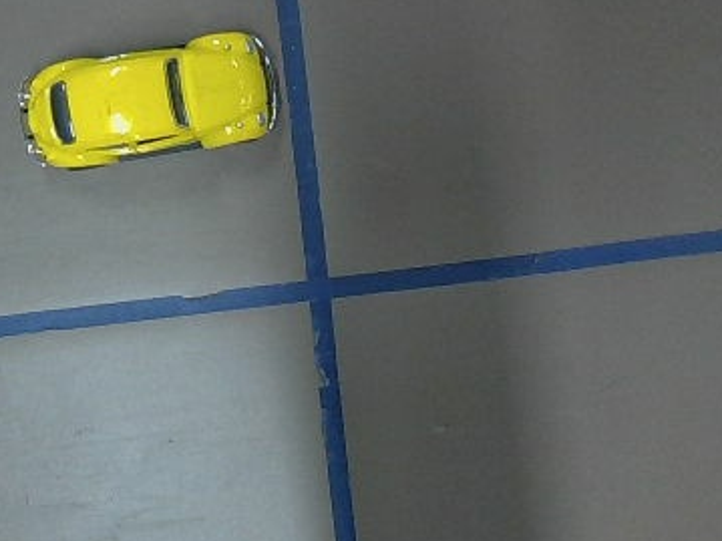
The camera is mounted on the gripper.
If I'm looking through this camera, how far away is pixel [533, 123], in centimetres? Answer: 43.8 cm
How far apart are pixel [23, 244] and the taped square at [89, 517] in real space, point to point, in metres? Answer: 0.138 m
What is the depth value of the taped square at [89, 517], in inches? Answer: 17.4 in
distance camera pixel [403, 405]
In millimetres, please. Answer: 449 mm
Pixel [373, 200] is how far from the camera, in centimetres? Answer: 43.6 cm
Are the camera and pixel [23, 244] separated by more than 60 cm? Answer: no
